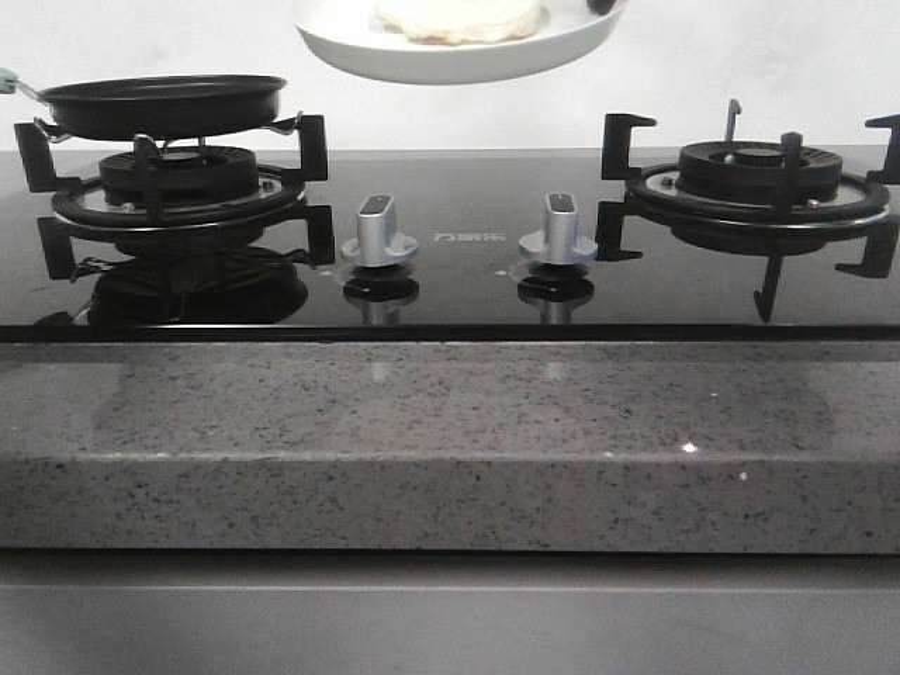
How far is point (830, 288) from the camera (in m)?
0.833
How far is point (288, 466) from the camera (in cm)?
23.3
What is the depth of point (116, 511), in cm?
24.1
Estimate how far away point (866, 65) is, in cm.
74.5
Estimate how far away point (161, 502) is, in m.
0.240
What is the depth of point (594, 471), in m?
0.232
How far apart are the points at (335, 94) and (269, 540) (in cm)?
62.7
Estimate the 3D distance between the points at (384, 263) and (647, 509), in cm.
17.9
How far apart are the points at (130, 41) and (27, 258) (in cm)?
29.6
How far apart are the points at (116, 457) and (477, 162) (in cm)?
62.1
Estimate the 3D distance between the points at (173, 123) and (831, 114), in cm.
69.0
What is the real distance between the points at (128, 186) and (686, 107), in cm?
58.2
